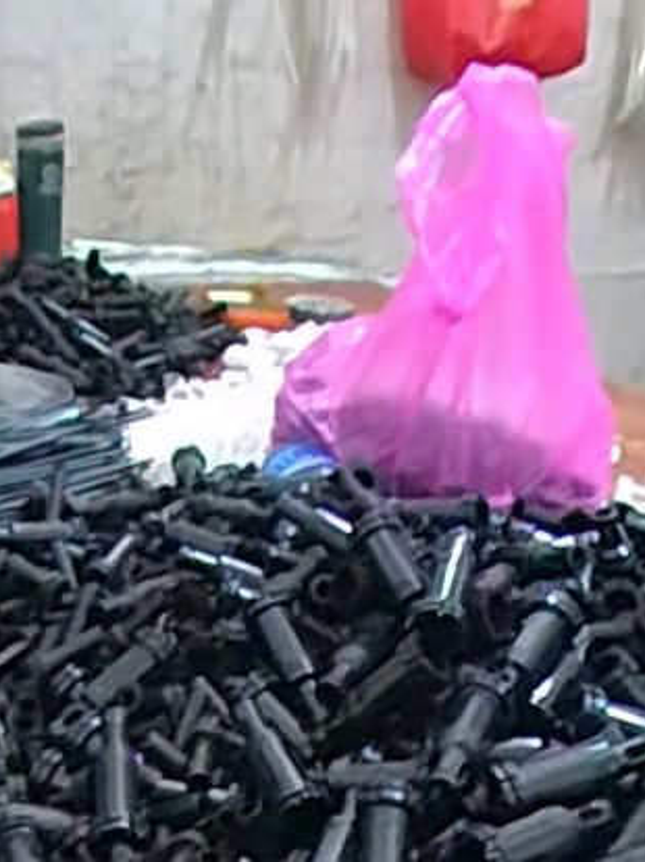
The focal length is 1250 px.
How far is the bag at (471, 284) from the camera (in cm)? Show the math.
Edge pixels: (488, 67), (491, 504)
Actual size ≈ 29.0 cm
Apparent size = √((491 − 488)² + (504 − 67)²) = 437 px
Depth = focal length × actual size ÷ apparent size = 1250 × 29.0 ÷ 437 = 83.0 cm
